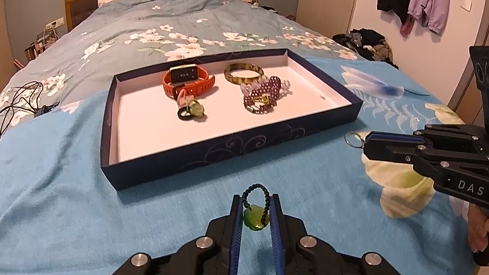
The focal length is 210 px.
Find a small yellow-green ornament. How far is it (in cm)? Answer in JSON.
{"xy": [253, 214], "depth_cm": 12.2}
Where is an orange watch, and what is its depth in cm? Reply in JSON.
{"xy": [195, 88], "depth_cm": 25.9}
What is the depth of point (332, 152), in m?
0.220
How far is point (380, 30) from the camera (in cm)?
138.9
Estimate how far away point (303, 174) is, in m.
0.195
